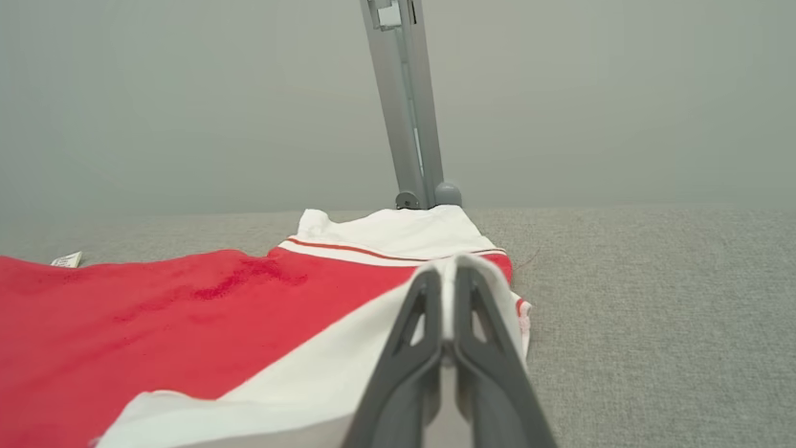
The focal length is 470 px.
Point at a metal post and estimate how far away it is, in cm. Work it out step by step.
Pixel: (388, 45)
Endpoints: (371, 58), (427, 48)
Size in pixels = sqrt((427 - 371)^2 + (58 - 48)^2) = 57 px
Physical size ≈ 7.2 cm
Distance = focal length * physical size / size in pixels = 470 * 7.2 / 57 = 59.4 cm
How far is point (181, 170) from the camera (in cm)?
73.6
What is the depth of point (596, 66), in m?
0.54
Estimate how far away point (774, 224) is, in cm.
31.1
